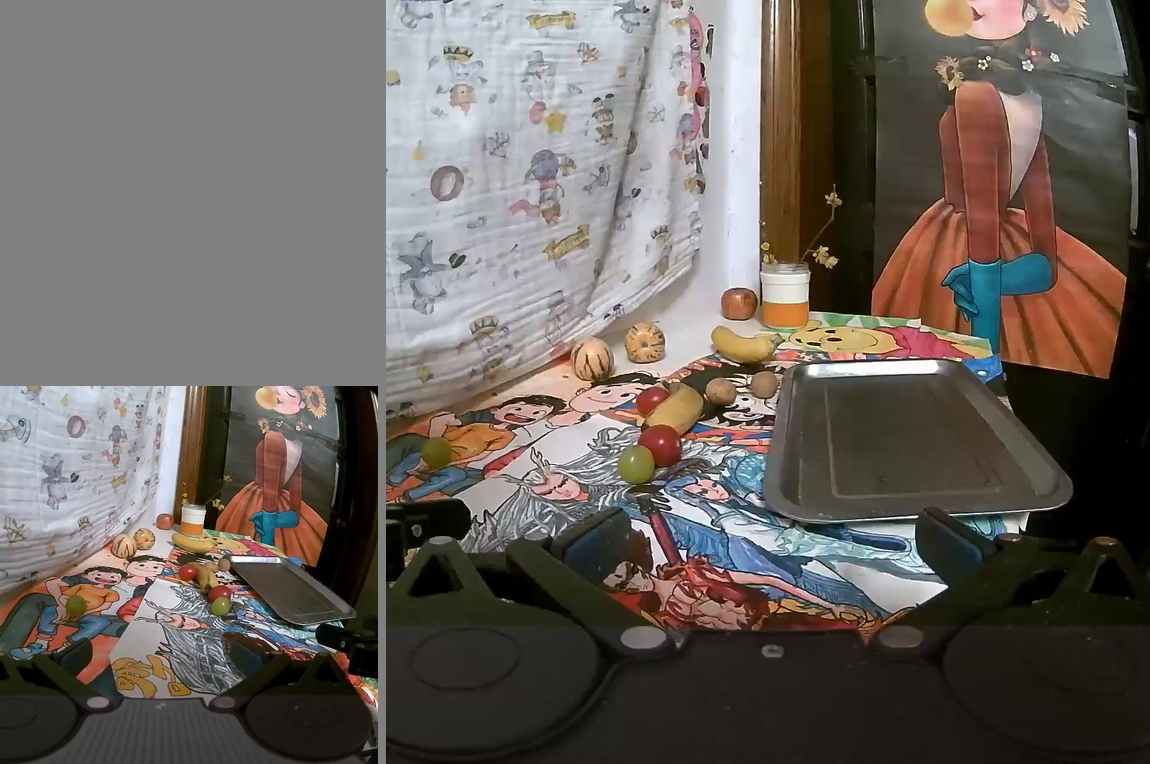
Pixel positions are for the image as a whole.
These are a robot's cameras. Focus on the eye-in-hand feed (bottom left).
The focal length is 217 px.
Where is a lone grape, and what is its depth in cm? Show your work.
Pixel: (76, 604)
Edges: (74, 595), (78, 619)
Size in the image = sqrt((78 - 74)^2 + (619 - 595)^2) = 24 px
Actual size ≈ 2.8 cm
Depth = focal length * actual size / size in the image = 217 * 2.8 / 24 = 25.3 cm
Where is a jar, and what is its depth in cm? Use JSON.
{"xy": [193, 519], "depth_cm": 68.9}
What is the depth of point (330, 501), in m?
0.779
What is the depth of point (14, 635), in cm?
18.4
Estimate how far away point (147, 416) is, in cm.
45.3
